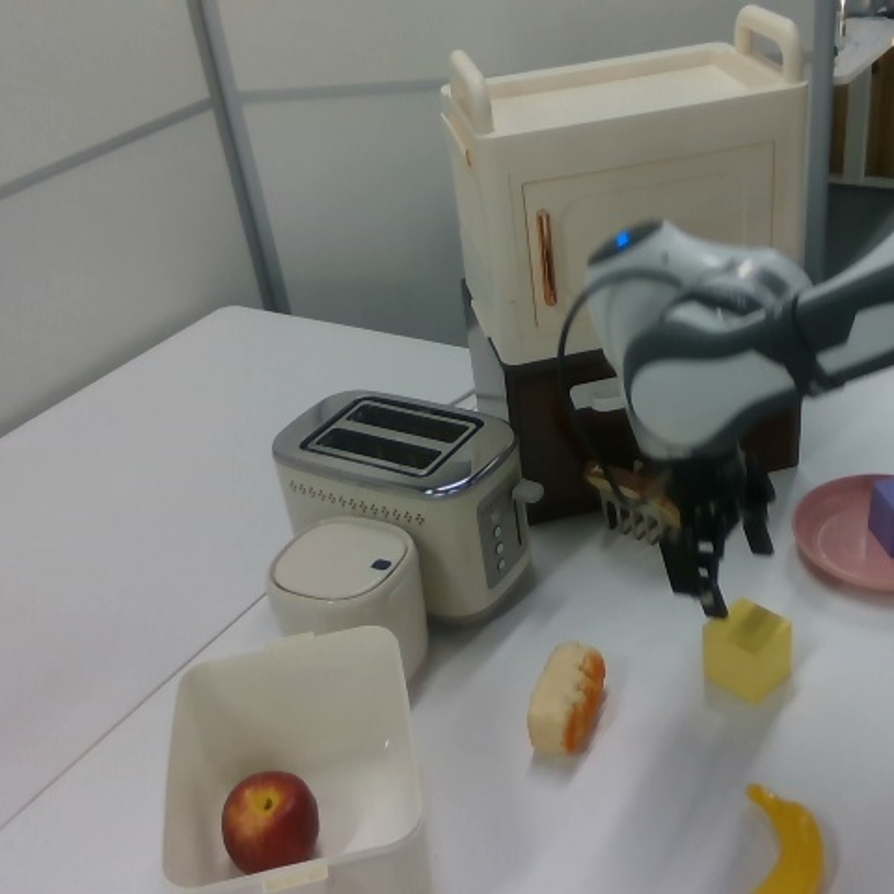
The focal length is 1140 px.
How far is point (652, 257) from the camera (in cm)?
85.1
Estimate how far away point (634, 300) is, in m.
0.86
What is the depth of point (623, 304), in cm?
86.5
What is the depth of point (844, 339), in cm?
69.7
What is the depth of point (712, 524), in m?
0.98
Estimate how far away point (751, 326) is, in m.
0.73
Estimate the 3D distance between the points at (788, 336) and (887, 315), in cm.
6.3
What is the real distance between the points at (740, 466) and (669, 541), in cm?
8.7
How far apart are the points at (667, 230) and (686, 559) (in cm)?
27.4
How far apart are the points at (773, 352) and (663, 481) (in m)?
0.26
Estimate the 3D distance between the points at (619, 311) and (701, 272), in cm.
7.0
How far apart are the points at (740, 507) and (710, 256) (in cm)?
25.3
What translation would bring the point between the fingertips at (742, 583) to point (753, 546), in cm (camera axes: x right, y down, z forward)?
1.5, -3.2, 2.7
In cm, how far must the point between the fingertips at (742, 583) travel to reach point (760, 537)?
4.8
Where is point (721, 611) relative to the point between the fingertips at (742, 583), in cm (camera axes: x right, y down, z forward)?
-2.5, 2.0, -4.0
